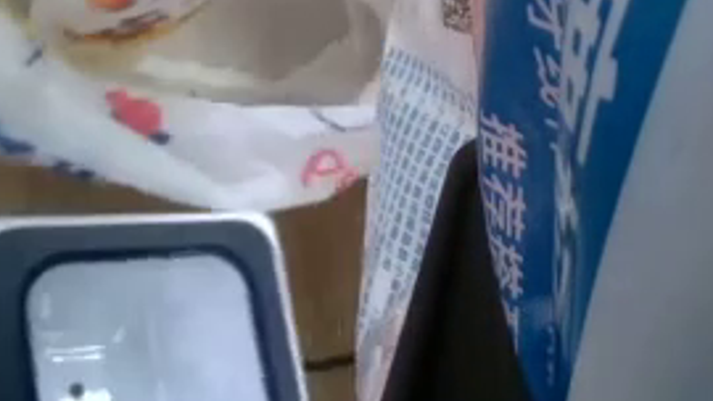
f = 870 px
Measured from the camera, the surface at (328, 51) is 42 centimeters away.
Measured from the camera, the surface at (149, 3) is 30 centimeters away.
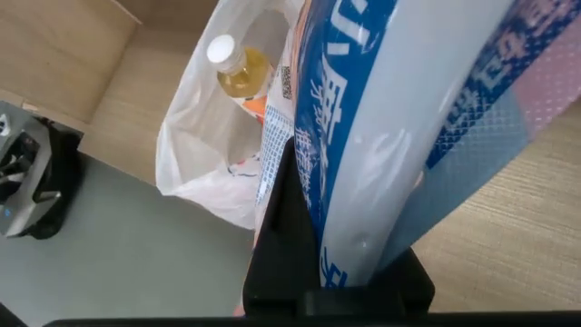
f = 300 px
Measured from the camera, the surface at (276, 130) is 13 centimeters away.
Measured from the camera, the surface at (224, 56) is 32 centimeters away.
